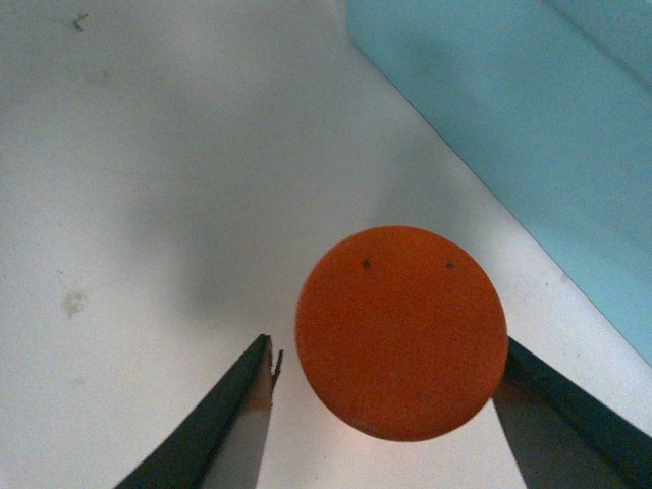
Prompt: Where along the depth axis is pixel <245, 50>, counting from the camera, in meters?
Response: 0.205

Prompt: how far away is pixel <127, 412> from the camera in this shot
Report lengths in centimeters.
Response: 15.1

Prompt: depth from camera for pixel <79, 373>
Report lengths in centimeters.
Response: 15.5

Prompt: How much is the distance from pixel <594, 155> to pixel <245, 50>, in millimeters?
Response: 166

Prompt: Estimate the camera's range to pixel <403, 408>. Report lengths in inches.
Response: 3.0

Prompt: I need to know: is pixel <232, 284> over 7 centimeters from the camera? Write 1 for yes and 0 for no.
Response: 1

